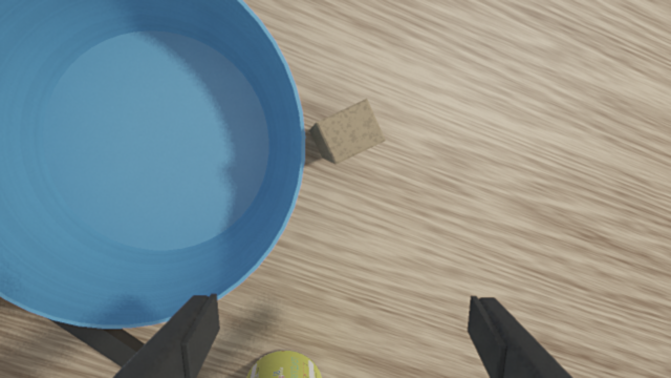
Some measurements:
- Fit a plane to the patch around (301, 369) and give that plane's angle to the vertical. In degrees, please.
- 0 deg
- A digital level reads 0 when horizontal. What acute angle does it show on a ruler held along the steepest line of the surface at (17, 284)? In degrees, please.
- 83 deg
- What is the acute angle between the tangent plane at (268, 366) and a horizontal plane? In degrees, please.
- 90 deg
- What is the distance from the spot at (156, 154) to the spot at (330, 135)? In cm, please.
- 13 cm
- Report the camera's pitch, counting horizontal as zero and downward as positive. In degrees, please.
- 82 deg
